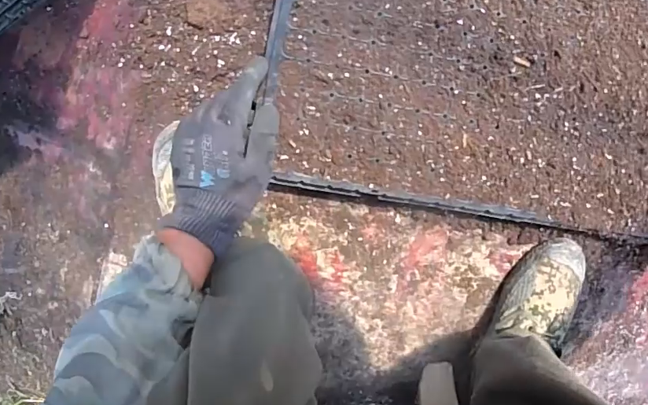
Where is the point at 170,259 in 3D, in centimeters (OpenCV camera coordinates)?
(-11.7, 4.1, 35.1)

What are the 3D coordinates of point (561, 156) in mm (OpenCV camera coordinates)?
(225, -46, 422)

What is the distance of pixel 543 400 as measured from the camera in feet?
1.00

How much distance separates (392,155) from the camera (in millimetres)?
429

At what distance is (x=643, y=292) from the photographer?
527 mm

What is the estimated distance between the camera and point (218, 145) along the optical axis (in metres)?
0.38

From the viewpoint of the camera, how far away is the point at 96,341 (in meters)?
0.30

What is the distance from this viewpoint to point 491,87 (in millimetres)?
404

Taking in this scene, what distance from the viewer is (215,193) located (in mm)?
381

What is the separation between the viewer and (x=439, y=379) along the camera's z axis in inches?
18.80

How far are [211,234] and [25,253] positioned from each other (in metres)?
0.32

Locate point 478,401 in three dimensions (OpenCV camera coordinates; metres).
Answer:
(0.146, 0.198, 0.431)

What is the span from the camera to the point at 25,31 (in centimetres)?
43.1
